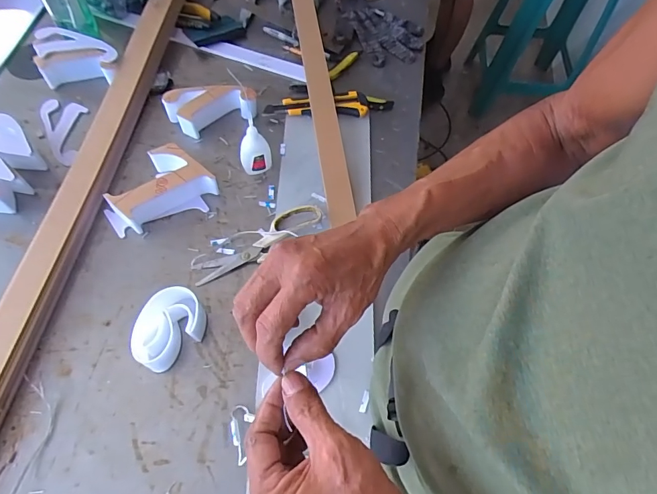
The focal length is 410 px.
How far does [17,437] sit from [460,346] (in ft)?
1.577

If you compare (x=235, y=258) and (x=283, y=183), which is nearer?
(x=235, y=258)

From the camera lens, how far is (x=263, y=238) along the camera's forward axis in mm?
564

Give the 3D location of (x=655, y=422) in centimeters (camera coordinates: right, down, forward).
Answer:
(14.8, 7.9, 18.7)

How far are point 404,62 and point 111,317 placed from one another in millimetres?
646

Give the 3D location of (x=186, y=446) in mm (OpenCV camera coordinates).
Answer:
(-157, 220, 455)

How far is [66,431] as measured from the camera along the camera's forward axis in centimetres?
45.5

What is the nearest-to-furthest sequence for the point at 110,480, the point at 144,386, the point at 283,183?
the point at 110,480
the point at 144,386
the point at 283,183

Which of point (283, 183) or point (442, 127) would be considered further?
point (442, 127)

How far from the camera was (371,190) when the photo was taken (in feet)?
2.009

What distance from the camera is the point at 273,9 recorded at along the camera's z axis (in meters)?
0.788

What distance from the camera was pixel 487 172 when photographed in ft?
1.168

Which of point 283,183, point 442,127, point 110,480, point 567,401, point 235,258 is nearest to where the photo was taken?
point 567,401

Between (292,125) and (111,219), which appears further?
(292,125)

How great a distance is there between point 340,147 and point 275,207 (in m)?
0.144

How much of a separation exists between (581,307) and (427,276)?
0.457 feet

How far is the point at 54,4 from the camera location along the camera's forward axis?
65.6cm

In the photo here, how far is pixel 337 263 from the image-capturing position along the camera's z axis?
0.282m

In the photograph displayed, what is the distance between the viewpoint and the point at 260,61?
0.729m

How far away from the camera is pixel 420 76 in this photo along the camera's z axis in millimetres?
753

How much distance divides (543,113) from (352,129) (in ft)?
1.108

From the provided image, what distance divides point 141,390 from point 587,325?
0.456 m

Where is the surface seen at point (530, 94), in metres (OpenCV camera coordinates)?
(0.789, -0.595, 1.613)
